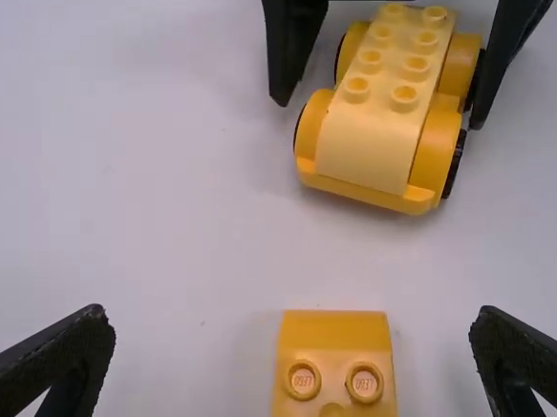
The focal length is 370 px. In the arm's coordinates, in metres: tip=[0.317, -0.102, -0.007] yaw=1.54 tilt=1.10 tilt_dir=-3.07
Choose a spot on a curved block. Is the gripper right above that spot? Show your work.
Curved block: pixel (336, 364)
Going straight down, the gripper lands at: (297, 338)
Offset right in the image ≈ 0.010 m
Offset up in the image ≈ -0.008 m
Image right, in the arm's axes = (cos(yaw), sin(yaw)) = (cos(1.54), sin(1.54)) = (0.031, 1.000)
Image up, in the arm's axes = (-sin(yaw), cos(yaw)) = (-1.000, 0.031)
Move = offset right × image right + offset up × image up = 0.010 × (0.031, 1.000) + (-0.008) × (-1.000, 0.031) = (0.008, 0.010) m
Target = tip + move = (0.317, -0.102) + (0.008, 0.010) = (0.325, -0.092) m
Distance to move = √(0.008² + 0.010²) = 0.013 m
Lined up (within 0.02 m)? 0.013 < 0.02, so yes
